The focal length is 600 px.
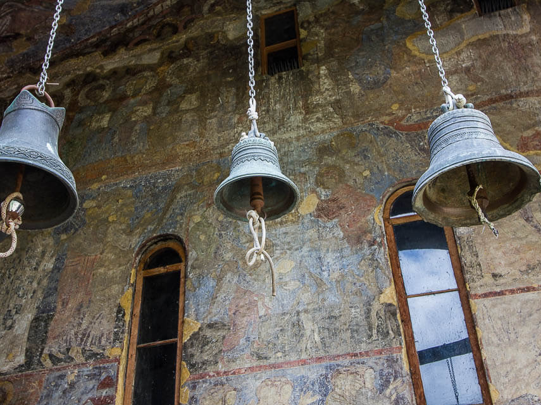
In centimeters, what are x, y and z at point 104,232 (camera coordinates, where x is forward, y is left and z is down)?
(533, 148, 27)

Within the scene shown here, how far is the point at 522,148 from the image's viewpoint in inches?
181

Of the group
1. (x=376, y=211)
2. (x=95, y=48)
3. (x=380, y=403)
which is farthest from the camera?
(x=95, y=48)

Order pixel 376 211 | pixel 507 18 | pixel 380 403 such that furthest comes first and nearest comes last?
pixel 507 18
pixel 376 211
pixel 380 403

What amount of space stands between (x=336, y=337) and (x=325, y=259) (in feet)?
2.07

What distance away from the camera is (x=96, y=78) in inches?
266

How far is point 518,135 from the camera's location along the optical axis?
15.3 feet

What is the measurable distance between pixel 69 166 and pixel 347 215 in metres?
3.00

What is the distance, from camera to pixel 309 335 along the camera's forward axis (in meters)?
4.16

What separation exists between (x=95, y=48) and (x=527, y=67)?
4.67 m

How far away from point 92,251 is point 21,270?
2.23 feet

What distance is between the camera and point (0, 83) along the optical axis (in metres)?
7.09

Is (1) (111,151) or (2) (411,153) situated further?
(1) (111,151)

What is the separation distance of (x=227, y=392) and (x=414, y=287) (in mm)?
1506

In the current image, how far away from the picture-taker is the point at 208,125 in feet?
19.0

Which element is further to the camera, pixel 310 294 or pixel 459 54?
pixel 459 54

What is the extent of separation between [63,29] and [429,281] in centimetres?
503

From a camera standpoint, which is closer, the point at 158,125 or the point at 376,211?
the point at 376,211

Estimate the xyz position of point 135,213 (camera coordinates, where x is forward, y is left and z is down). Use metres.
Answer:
(5.38, 1.21, 0.10)

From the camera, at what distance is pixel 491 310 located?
3.87 metres

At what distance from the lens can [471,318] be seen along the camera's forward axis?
13.0ft

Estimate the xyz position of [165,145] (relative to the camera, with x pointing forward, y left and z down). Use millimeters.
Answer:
(5812, 1022, -560)

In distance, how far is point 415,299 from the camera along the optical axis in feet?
13.8
